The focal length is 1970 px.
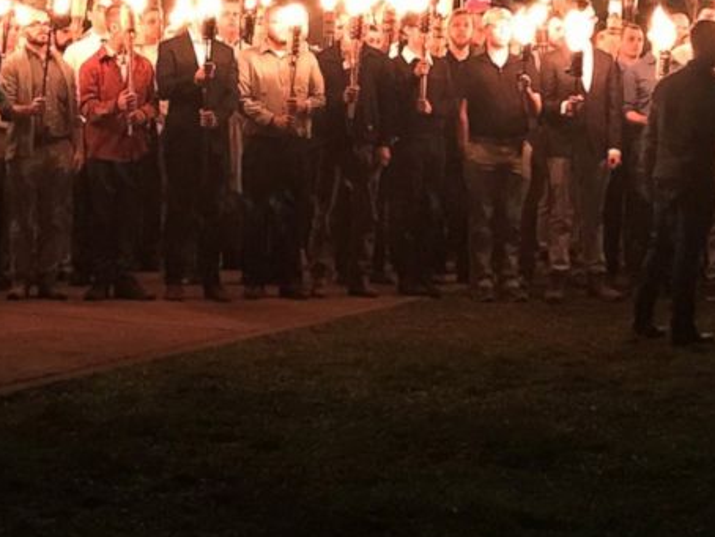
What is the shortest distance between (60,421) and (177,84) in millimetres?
5913

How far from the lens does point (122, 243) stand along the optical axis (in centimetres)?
1378

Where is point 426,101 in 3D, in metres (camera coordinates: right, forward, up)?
(0.51, 14.61, 1.24)

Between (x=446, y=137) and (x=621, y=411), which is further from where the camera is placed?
(x=446, y=137)

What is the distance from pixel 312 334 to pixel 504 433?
347 centimetres

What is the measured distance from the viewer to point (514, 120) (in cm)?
1421

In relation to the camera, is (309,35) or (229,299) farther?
(309,35)

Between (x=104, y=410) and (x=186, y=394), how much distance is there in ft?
2.07

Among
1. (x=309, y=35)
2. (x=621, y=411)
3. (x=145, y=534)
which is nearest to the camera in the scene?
(x=145, y=534)

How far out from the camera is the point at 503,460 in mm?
7985

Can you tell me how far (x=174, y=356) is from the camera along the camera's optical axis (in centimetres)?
1068

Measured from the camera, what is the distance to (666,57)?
51.0 ft

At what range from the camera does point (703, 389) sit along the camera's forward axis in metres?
10.1

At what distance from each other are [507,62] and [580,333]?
112 inches

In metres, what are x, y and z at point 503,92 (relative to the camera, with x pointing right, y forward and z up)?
(1.05, 14.20, 1.27)

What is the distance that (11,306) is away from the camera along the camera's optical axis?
12925 mm

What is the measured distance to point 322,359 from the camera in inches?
424

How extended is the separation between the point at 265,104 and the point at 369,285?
2.14 meters

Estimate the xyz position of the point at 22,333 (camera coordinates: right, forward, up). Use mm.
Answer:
(-1939, 11353, -377)

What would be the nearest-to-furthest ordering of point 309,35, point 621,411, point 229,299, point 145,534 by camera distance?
point 145,534 < point 621,411 < point 229,299 < point 309,35

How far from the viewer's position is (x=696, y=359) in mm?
11324

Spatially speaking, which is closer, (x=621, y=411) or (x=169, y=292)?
(x=621, y=411)

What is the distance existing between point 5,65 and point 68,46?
5.02 feet
